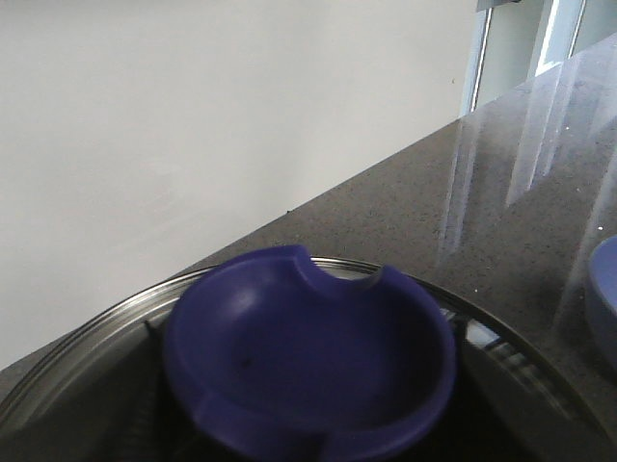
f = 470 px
- How far away does point 597,256 sit from the point where this was shot?
a. 61.3 centimetres b. 35.0 centimetres
- b
- Work out how far point 475,336 is from the camera's viewpoint.
a. 7.1 centimetres b. 10.1 centimetres
- b
- Quick one: depth of point 98,305?
a. 61.5 centimetres b. 39.9 centimetres
- b
- What distance separates point 172,402 from the camera?
a. 17.1 centimetres b. 27.2 centimetres c. 10.8 centimetres
- c
- Measure the straight-line distance from point 211,119 to point 475,336.
a. 17.1 centimetres b. 34.2 centimetres
- b
